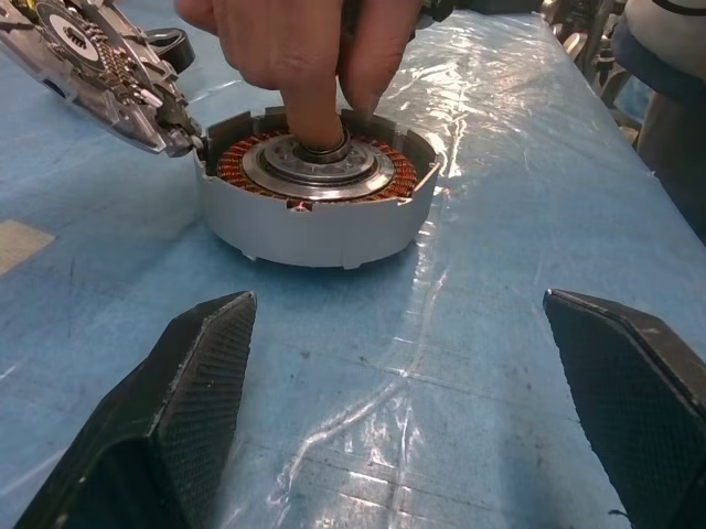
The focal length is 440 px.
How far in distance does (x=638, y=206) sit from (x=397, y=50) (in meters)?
0.163

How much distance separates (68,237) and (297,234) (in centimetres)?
8.9

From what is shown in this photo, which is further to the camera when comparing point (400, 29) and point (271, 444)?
point (400, 29)

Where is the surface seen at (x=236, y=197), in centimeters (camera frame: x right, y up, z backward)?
(-3.6, 2.1, -13.0)

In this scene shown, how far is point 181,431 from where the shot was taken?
63 millimetres

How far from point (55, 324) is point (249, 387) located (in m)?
0.062

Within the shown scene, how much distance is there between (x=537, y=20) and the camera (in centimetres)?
66.7

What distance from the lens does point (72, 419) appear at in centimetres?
10.3

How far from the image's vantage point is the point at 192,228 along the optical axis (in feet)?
0.546

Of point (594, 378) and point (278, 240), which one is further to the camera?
point (278, 240)

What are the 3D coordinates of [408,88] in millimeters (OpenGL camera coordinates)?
(40, 140, -334)

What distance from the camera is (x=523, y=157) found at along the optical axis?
256 mm

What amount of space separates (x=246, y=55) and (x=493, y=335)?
0.377 feet

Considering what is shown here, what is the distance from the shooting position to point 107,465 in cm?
5.4

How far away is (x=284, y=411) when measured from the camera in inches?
4.37

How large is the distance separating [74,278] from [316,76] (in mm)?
101

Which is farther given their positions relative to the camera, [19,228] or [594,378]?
[19,228]

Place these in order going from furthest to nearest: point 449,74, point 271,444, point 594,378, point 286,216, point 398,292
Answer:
point 449,74 → point 398,292 → point 286,216 → point 271,444 → point 594,378

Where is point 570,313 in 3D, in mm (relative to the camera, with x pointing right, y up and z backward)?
(45, -10, -90)

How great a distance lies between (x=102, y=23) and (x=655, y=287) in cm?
22.4

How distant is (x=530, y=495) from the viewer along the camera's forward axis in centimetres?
10.0

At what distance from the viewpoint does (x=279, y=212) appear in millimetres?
128

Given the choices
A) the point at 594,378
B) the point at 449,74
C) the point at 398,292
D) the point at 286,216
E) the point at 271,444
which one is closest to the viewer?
the point at 594,378
